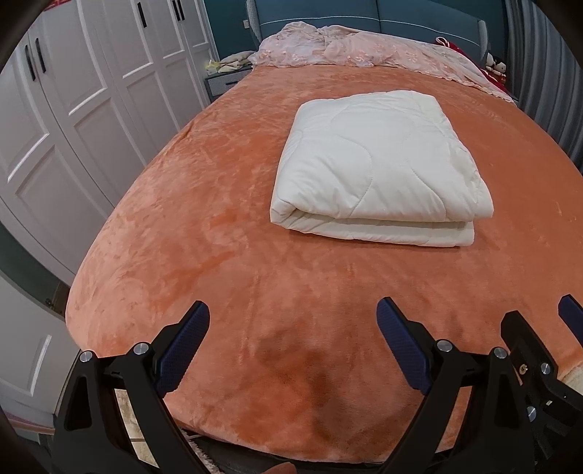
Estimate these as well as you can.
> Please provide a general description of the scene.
The photo shows a bedroom in which a bed with an orange-brown cover occupies most of the view, and a folded white padded item lies upon it. Panelled white wardrobe doors stand on the left, and a blue-green headboard and a grey curtain are visible at the far end. Black gripper parts extend into the lower portion of the image.
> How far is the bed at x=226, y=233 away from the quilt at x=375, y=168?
The distance is about 20 cm.
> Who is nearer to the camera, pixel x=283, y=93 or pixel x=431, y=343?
Pixel x=431, y=343 is in front.
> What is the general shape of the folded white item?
The folded white item is roughly rectangular, with soft, rounded edges.
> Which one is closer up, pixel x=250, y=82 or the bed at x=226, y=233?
That's the bed at x=226, y=233.
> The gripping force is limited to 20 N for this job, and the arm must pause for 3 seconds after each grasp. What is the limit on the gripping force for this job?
The gripping force is limited to 20 N.
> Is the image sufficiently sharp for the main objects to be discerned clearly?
Yes, the image is reasonably sharp, and the main objects can be discerned clearly.
